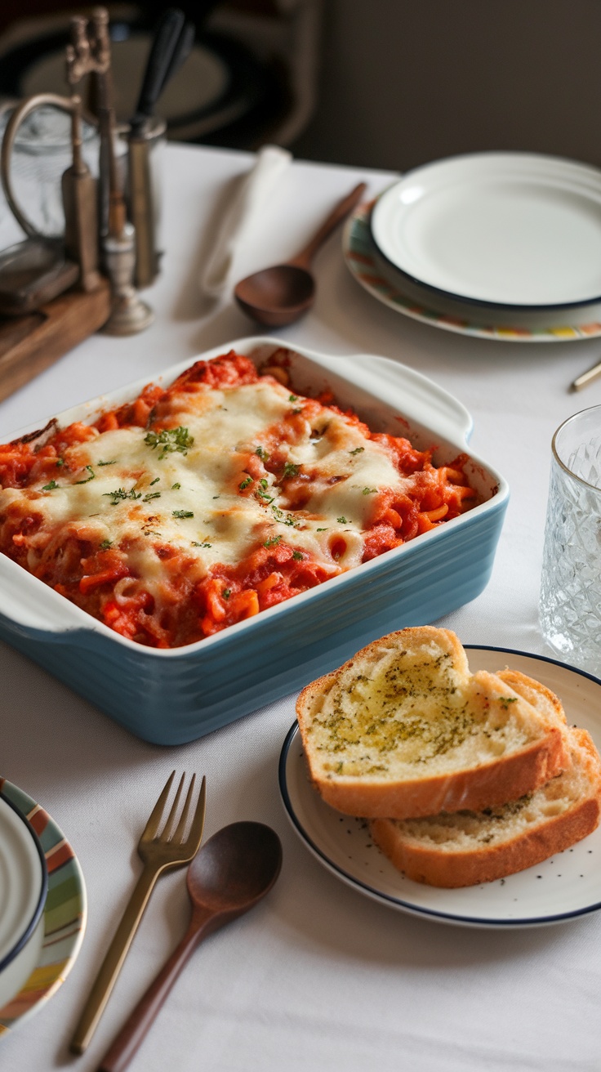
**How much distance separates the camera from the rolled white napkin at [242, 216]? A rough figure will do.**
Approx. 52in.

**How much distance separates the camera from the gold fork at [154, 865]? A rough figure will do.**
Approx. 33in.

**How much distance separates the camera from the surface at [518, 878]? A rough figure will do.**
Approx. 32in.

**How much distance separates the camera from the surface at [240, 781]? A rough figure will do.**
Approx. 35in.

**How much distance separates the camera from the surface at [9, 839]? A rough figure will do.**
Approx. 32in.

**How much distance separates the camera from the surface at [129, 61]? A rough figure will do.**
Approx. 66in.

